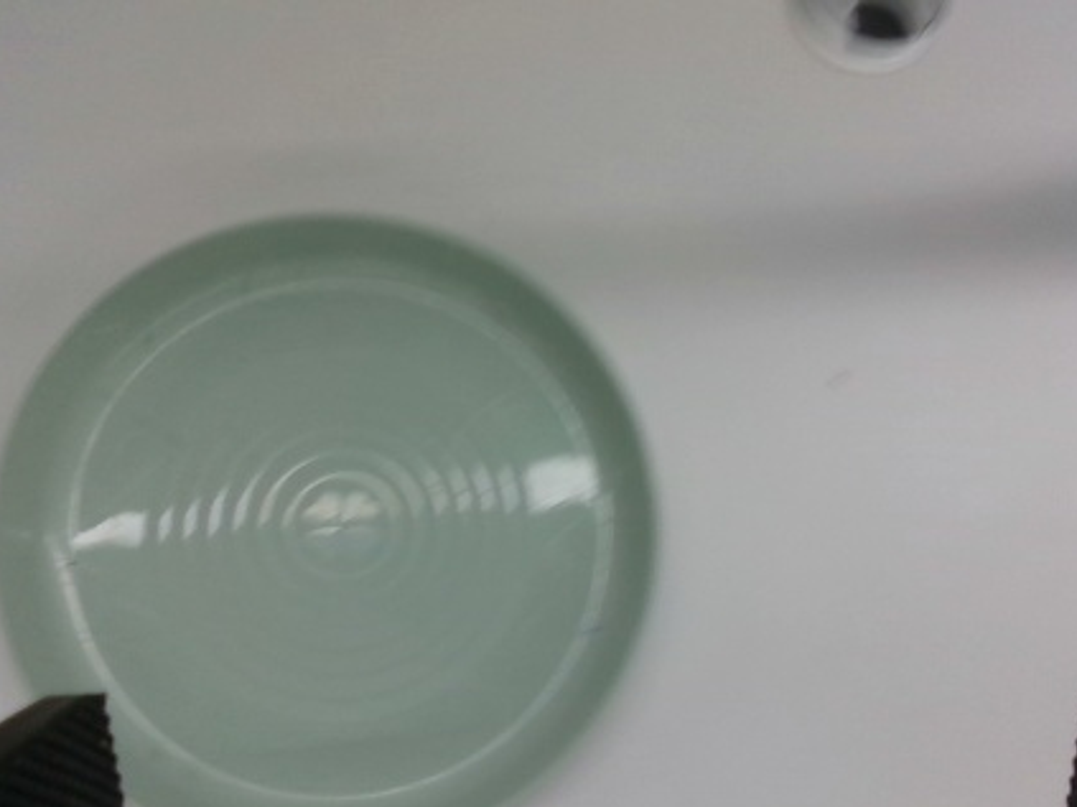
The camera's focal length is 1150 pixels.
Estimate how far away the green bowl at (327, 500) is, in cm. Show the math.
True size ≈ 18.7 cm
Edges: (113, 290), (541, 775)
Apparent size = sqrt((541 - 113)^2 + (775 - 290)^2) = 647 px
Distance = focal length * true size / apparent size = 1150 * 18.7 / 647 = 33.2 cm
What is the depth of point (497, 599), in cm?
33.2
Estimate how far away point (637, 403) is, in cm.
34.8
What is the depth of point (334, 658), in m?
0.325
